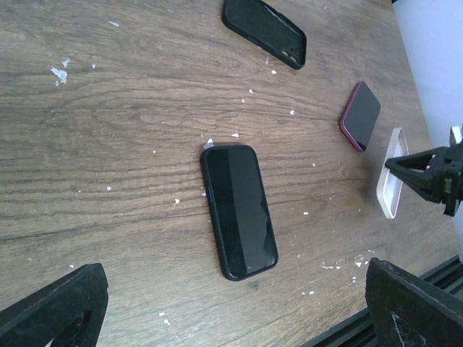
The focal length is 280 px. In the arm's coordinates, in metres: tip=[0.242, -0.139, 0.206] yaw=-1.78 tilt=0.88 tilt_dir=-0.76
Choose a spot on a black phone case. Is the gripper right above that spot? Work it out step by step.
Black phone case: at (251, 18)
Going straight down, the gripper lands at: (120, 265)
Offset right in the image ≈ 0.145 m
Offset up in the image ≈ 0.345 m
Image right, in the arm's axes = (cos(yaw), sin(yaw)) = (cos(-1.78), sin(-1.78)) = (-0.208, -0.978)
Image up, in the arm's axes = (-sin(yaw), cos(yaw)) = (0.978, -0.208)
Move = offset right × image right + offset up × image up = 0.145 × (-0.208, -0.978) + 0.345 × (0.978, -0.208) = (0.307, -0.214) m
New position = tip + move = (0.242, -0.139) + (0.307, -0.214) = (0.549, -0.353) m
Length of the move = √(0.307² + (-0.214)²) = 0.374 m
Lined up (within 0.02 m)? 0.374 ≥ 0.02, so no
